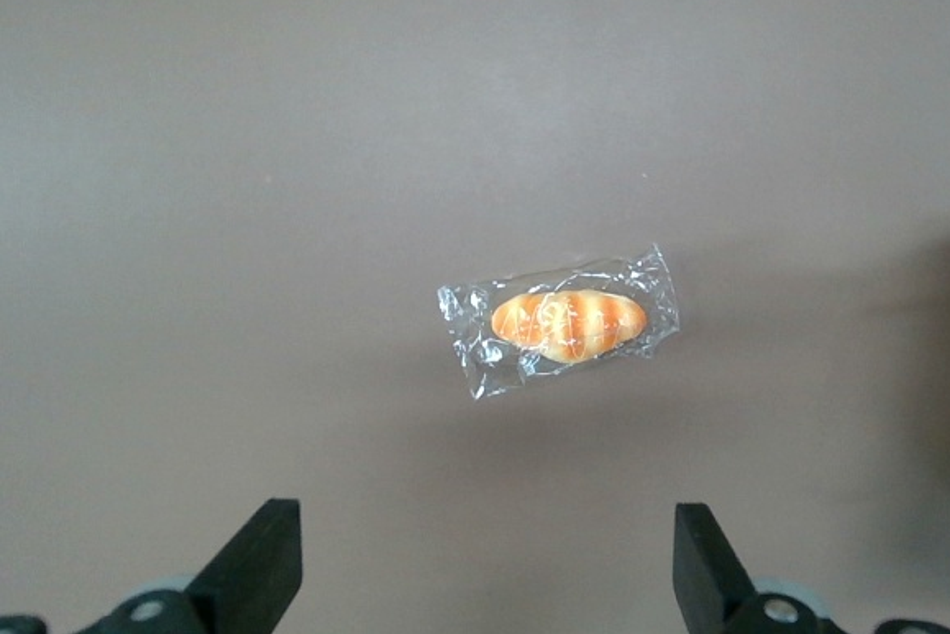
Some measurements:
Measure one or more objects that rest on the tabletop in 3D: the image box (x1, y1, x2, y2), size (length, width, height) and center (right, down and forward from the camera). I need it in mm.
- plastic wrapped bread: [438, 245, 679, 399]; [201, 101, 30]; [77, 5, 551] mm

